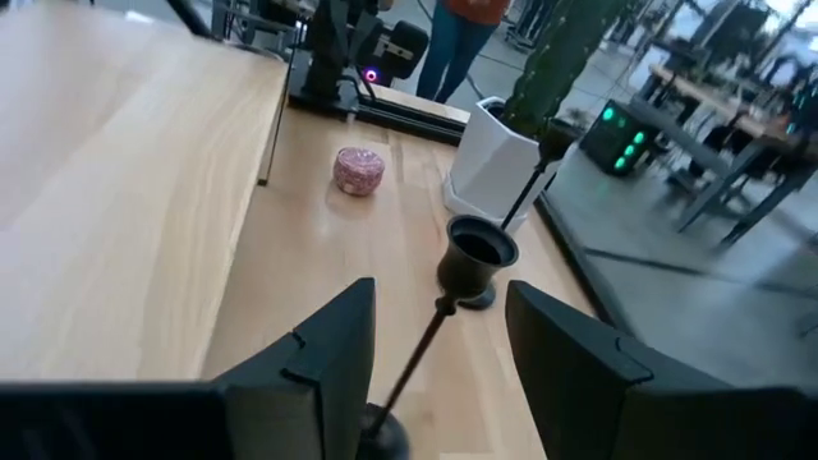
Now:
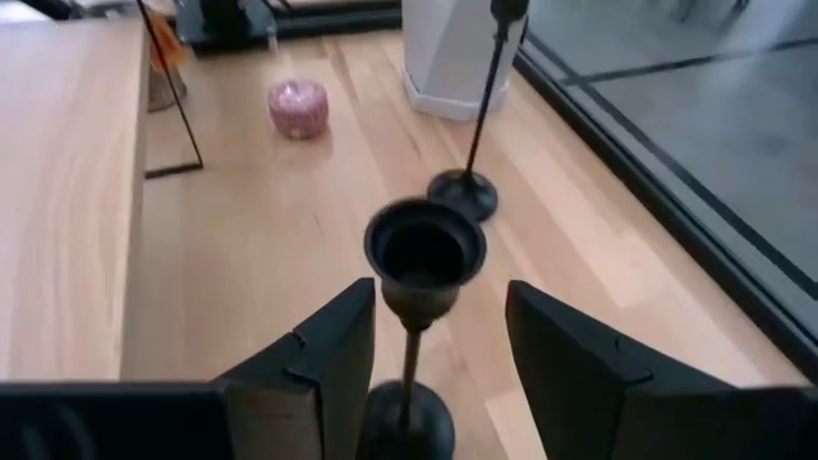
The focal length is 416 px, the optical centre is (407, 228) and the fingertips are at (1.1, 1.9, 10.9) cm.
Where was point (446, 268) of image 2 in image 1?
[489, 259]
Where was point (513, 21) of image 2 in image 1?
[552, 160]
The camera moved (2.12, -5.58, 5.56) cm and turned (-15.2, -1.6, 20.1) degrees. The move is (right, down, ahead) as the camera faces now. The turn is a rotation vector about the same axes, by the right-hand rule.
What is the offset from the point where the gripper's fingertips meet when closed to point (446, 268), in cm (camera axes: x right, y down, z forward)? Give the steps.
In image 1: (489, 259)
Lens distortion: small
With the camera's turn undone = (489, 259) rotated by (15.2, 1.6, -20.1) degrees = (489, 116)
Disparity in y = 116 − 268 = -152 px
Pixels from centre = 116 − 228 = -112 px
Depth = (focal length × move down − pixels from centre × move ahead) ÷ disparity = (416 × (-5.58) − (-112) × 5.56) ÷ (-152) = (-2321.28 − (-622.72)) ÷ (-152) = -1698.56 ÷ (-152) = 11.2 cm
Right of the camera = (x − centre x) × depth ÷ focal length = (446 − 407) × 11.2 ÷ 416 = 1.0 cm
Down from the camera = (y − centre y) × depth ÷ focal length = (268 − 228) × 11.2 ÷ 416 = 1.1 cm
Offset = (right, down, depth) − fingertips = (1.0, 1.1, 11.2) − (1.1, 1.9, 10.9) = (-0.1, -0.8, 0.3) cm
If I closed now, would that point be between the fingertips? maybe
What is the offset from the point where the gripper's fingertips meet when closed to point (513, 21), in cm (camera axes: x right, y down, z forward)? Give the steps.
In image 1: (552, 160)
Lens distortion: small, but the point shifts too little to triangulate reliably
Estimated depth ≈ 26.6 cm
Right of the camera ≈ 6.8 cm
Down from the camera ≈ -13.4 cm
Offset = (right, down, depth) − fingertips = (6.8, -13.4, 26.6) − (1.1, 1.9, 10.9) = (5.7, -15.3, 15.7) cm
If I closed now, would that point be between the fingertips? no
